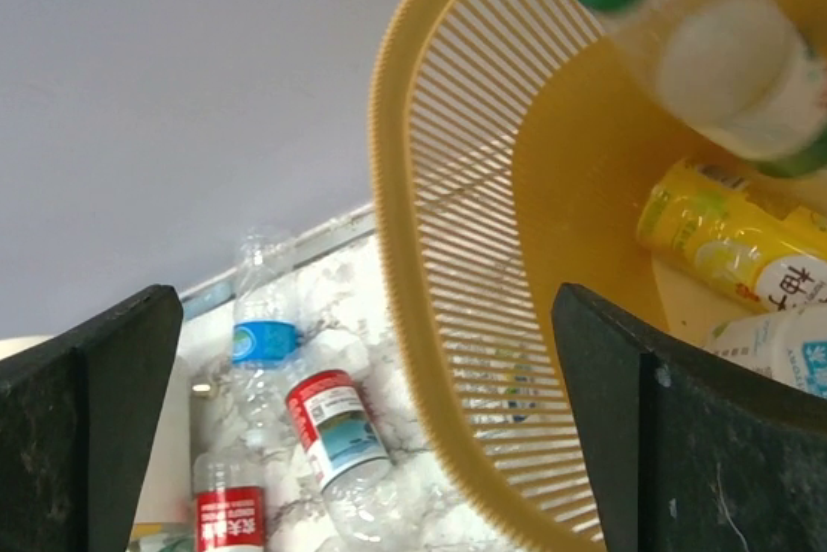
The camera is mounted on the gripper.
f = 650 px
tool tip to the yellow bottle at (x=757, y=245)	306 mm
